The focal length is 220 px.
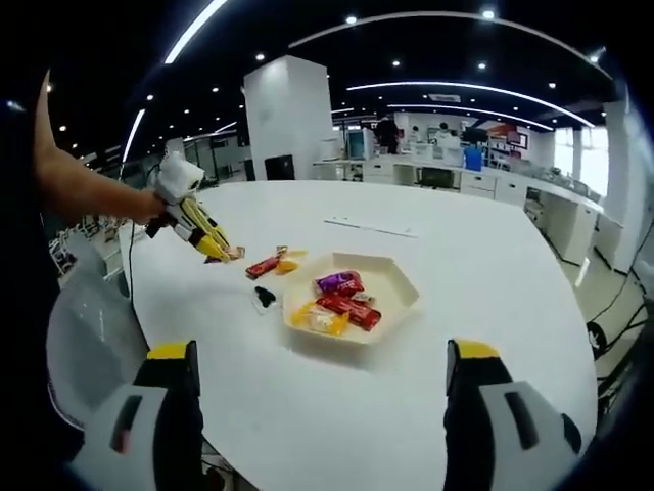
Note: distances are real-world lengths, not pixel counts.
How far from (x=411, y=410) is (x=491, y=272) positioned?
33.7cm

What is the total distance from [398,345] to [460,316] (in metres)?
0.12

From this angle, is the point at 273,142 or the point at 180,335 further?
the point at 273,142

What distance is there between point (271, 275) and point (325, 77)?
155.27 inches

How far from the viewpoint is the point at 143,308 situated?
13.18 inches

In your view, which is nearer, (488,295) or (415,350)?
(415,350)

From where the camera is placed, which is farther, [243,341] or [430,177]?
[430,177]

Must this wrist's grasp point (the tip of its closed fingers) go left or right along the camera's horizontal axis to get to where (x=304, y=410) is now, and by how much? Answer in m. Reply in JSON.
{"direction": "left", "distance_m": 0.032}

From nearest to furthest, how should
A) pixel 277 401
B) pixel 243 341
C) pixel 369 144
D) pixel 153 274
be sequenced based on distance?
pixel 277 401
pixel 243 341
pixel 153 274
pixel 369 144

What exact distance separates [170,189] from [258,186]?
49.34 inches

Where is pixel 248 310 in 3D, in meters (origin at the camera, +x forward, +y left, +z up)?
(0.337, 0.126, -0.105)

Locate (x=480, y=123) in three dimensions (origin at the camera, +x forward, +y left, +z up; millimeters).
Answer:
(4512, -4908, 3891)

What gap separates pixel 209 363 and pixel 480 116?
782.6 cm

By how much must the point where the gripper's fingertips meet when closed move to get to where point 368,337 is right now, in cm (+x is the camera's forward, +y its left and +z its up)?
(13.5, -4.8, -6.2)

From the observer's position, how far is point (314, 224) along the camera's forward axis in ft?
2.16

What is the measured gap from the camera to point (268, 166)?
293.8 cm

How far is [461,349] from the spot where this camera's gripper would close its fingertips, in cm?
7.3

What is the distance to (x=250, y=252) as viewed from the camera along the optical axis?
0.53 metres

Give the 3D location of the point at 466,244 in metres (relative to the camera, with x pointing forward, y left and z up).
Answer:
(0.457, -0.360, 0.007)

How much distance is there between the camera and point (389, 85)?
4.01 m

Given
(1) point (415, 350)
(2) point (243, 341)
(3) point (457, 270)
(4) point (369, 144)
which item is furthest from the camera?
(4) point (369, 144)

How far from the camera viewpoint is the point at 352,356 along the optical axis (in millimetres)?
245

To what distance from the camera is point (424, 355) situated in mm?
227

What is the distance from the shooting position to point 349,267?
406 mm

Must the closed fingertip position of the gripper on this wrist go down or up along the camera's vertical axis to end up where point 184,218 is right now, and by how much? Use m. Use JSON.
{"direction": "up", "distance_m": 0.106}

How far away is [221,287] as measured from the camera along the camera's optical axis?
39.8 cm

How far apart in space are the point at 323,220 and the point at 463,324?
20.42 inches
